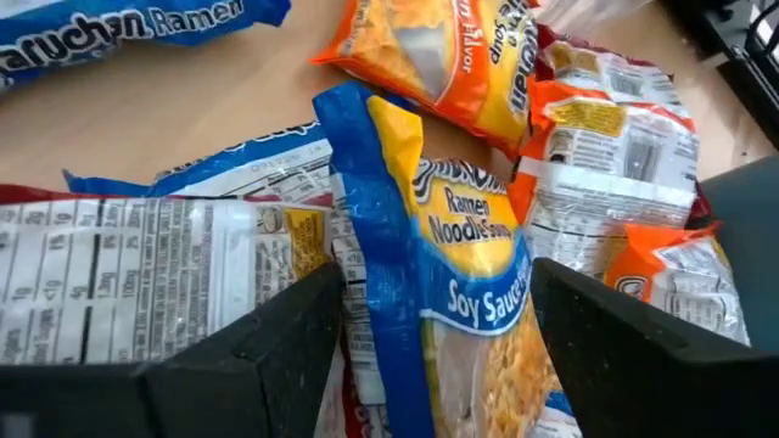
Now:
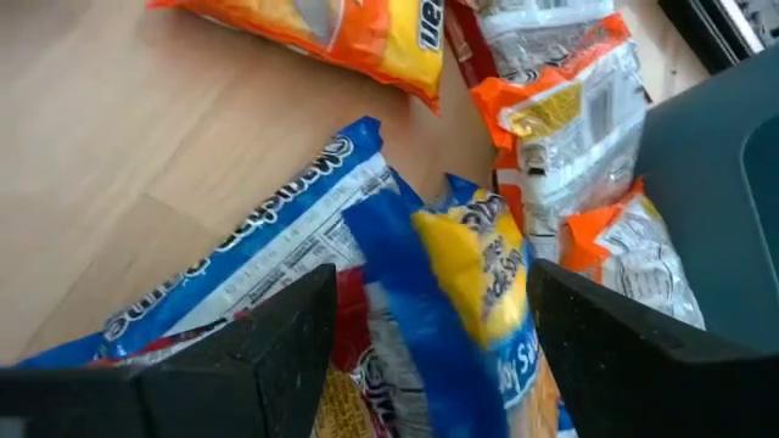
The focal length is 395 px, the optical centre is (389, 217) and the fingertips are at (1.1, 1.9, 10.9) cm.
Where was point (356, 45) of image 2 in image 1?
[459, 103]
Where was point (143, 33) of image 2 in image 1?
[299, 81]
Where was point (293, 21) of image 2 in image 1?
[414, 80]
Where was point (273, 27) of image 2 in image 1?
[397, 83]
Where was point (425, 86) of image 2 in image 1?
[509, 142]
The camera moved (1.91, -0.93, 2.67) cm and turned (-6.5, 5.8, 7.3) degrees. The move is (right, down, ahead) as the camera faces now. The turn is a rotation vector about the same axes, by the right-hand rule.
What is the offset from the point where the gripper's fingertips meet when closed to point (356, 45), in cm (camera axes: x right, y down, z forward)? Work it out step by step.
Match in image 1: (459, 103)
Lens distortion: small
Without the rotation = (459, 103) rotated by (6.5, -5.8, -7.3) degrees = (402, 48)
Disparity in x = 402 − 356 = 46 px
Pixels from centre = 402 − 389 = 13 px
Depth = (focal length × move right − pixels from centre × move ahead) / disparity = (395 × 1.91 − 13 × 2.67) / 46 = (754.45 − 34.71) / 46 = 719.74 / 46 = 15.6 cm
Right of the camera = (x − centre x) × depth / focal length = (356 − 389) × 15.6 / 395 = -1.3 cm
Down from the camera = (y − centre y) × depth / focal length = (45 − 217) × 15.6 / 395 = -6.8 cm
Offset = (right, down, depth) − fingertips = (-1.3, -6.8, 15.6) − (1.1, 1.9, 10.9) = (-2.4, -8.7, 4.7) cm
Would closing now pinch that exact spot? no
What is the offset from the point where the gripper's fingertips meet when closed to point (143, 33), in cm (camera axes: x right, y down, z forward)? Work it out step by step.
Match in image 1: (299, 81)
Lens distortion: small
Without the rotation = (299, 81) rotated by (6.5, -5.8, -7.3) degrees = (229, 40)
Disparity in x = 229 − 143 = 86 px
Pixels from centre = 229 − 389 = -160 px
Depth = (focal length × move right − pixels from centre × move ahead) / disparity = (395 × 1.91 − (-160) × 2.67) / 86 = (754.45 − (-427.2)) / 86 = 1181.65 / 86 = 13.7 cm
Right of the camera ≈ -8.7 cm
Down from the camera ≈ -6.5 cm
Offset = (right, down, depth) − fingertips = (-8.7, -6.5, 13.7) − (1.1, 1.9, 10.9) = (-9.8, -8.4, 2.8) cm
Would closing now pinch that exact spot? no
